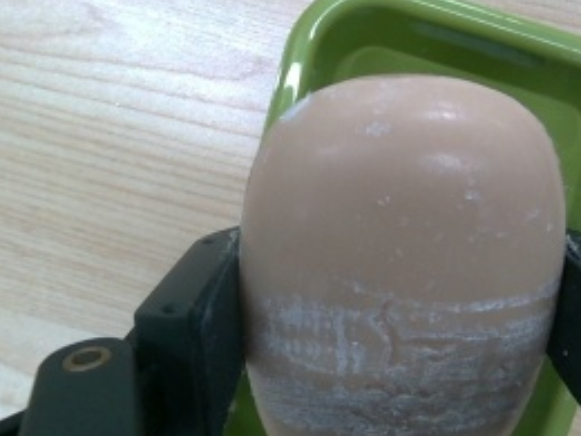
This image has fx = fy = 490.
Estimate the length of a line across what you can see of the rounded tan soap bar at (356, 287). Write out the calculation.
Real size ≈ 5.4 cm
Edge pixels: (242, 287), (557, 287)
Apparent size = 557 - 242 = 315 px
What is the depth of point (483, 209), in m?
0.072
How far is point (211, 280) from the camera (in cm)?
7.5
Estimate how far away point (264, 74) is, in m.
0.141
